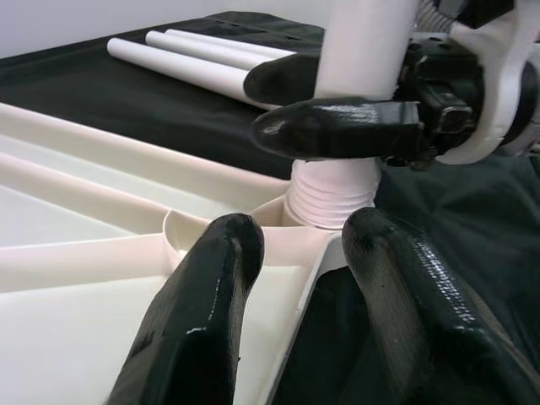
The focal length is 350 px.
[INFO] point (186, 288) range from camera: 7 cm
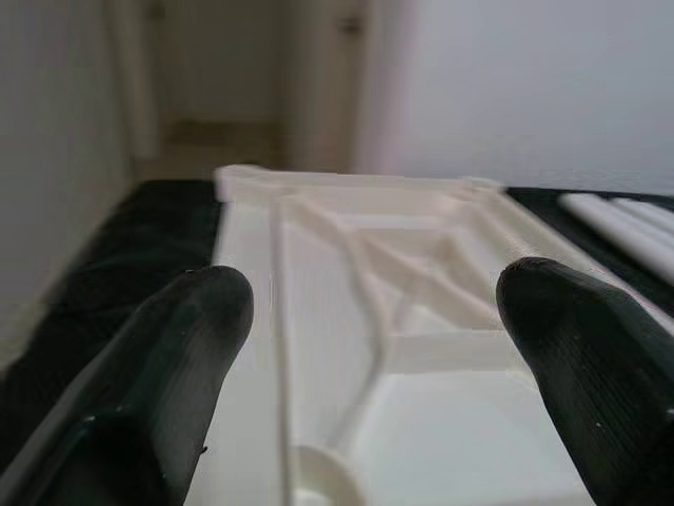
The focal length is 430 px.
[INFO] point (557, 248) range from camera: 43 cm
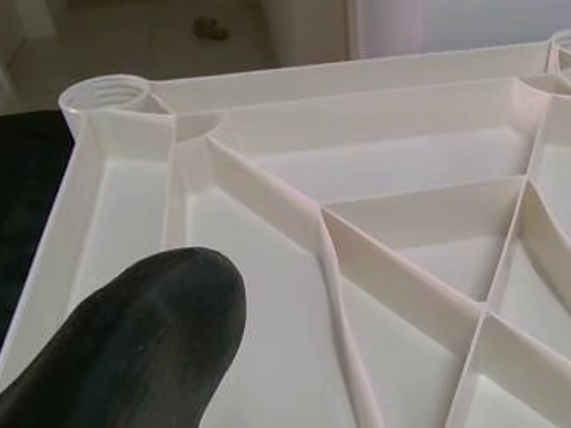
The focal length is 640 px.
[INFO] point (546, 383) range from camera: 22 cm
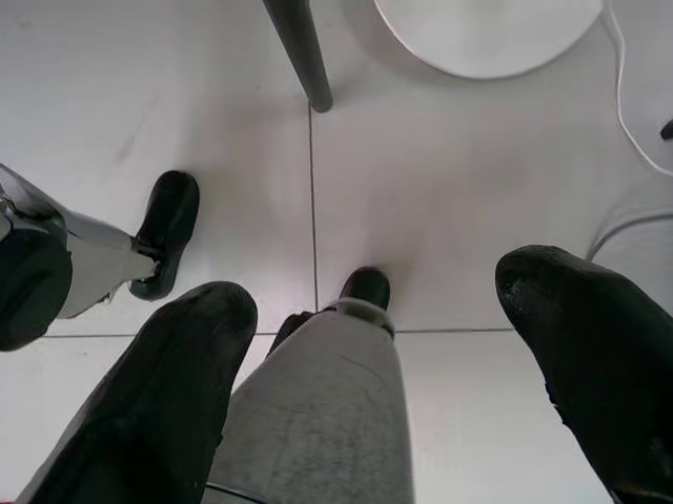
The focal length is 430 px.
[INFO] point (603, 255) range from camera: 57 cm
